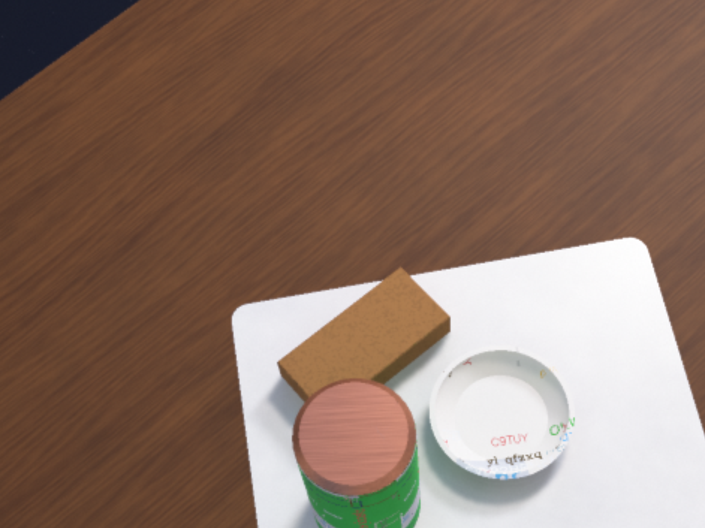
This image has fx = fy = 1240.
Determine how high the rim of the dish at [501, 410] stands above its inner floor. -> 12 millimeters
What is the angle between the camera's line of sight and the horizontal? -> 61°
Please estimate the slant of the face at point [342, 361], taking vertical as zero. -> 90°
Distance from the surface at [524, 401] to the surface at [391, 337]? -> 93 millimeters
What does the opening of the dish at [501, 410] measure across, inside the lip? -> 82 millimeters
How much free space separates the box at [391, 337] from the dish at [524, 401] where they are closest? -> 22 millimeters
